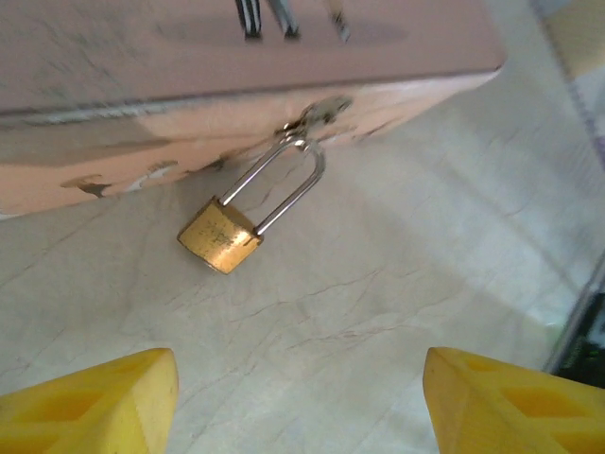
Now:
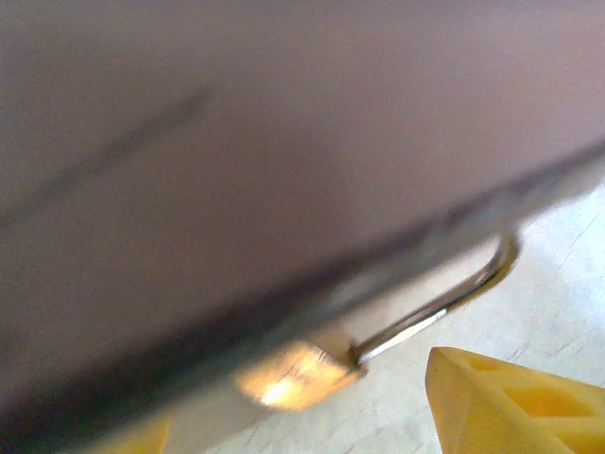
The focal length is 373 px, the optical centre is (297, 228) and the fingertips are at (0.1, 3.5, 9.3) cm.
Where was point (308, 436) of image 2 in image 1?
[233, 296]
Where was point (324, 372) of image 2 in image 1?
[238, 235]
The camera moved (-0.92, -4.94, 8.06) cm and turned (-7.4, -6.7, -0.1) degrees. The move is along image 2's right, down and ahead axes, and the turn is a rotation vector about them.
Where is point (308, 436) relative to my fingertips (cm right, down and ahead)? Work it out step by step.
In image 1: (233, 296)
Lens distortion: small
Without the rotation = (233, 296) rotated by (7.4, 6.7, 0.1) degrees = (278, 246)
Parallax in y = 246 - 436 = -190 px
Pixels from centre = 246 - 228 = 18 px
Depth = (focal length × move down - pixels from centre × move ahead) / parallax = (373 × (-4.94) - 18 × 8.06) / (-190) = (-1842.62 - 145.08) / (-190) = -1987.7 / (-190) = 10.5 cm
Right of the camera = (x - centre x) × depth / focal length = (308 - 297) × 10.5 / 373 = 0.3 cm
Down from the camera = (y - centre y) × depth / focal length = (436 - 228) × 10.5 / 373 = 5.9 cm
From the fingertips = (right, down, depth) - fingertips = (0.3, 5.9, 10.5) - (0.1, 3.5, 9.3) = (0.2, 2.4, 1.2) cm
Between the fingers? no
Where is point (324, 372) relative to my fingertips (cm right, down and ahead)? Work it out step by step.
In image 1: (238, 235)
Lens distortion: small
Without the rotation = (238, 235) rotated by (7.4, 6.7, 0.1) degrees = (282, 187)
Parallax in y = 187 - 372 = -185 px
Pixels from centre = 187 - 228 = -41 px
Depth = (focal length × move down - pixels from centre × move ahead) / parallax = (373 × (-4.94) - (-41) × 8.06) / (-185) = (-1842.62 - (-330.46)) / (-185) = -1512.16 / (-185) = 8.2 cm
Right of the camera = (x - centre x) × depth / focal length = (324 - 297) × 8.2 / 373 = 0.6 cm
Down from the camera = (y - centre y) × depth / focal length = (372 - 228) × 8.2 / 373 = 3.2 cm
From the fingertips = (right, down, depth) - fingertips = (0.6, 3.2, 8.2) - (0.1, 3.5, 9.3) = (0.5, -0.3, -1.1) cm
Between the fingers? yes
